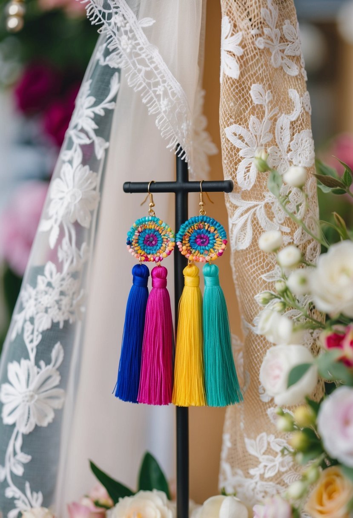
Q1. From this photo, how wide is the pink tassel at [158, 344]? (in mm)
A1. 16 mm

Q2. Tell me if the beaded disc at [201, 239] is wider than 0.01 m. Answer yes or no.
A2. Yes

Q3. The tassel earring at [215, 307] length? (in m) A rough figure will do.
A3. 0.12 m

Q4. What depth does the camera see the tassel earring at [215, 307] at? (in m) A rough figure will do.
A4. 0.34 m

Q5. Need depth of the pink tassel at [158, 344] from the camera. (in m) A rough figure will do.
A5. 0.34 m

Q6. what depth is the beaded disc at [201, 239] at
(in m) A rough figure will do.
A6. 0.34 m

